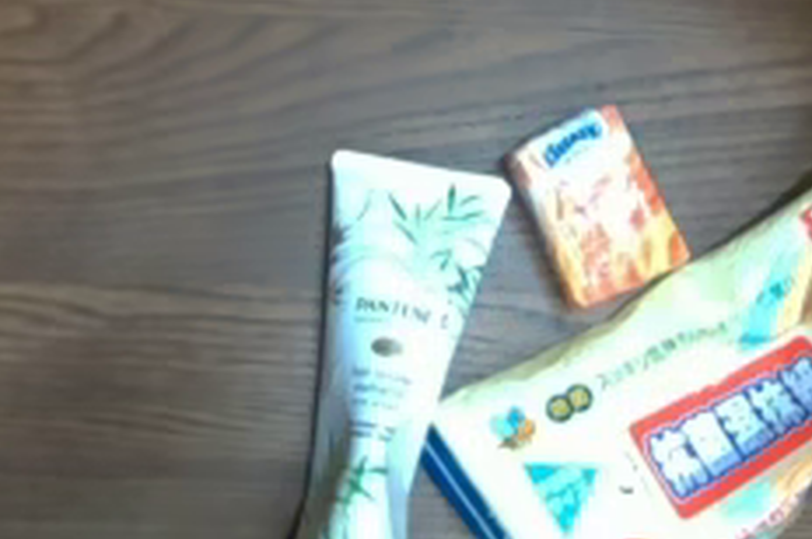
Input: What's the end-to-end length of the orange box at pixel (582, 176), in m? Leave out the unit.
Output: 0.077
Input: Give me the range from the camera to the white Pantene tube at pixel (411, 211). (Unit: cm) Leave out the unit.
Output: 48.1
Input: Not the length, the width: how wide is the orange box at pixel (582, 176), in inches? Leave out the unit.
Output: 2.1
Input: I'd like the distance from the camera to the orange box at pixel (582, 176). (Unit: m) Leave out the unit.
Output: 0.483
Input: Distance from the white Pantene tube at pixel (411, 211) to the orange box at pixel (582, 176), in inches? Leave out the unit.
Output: 2.9
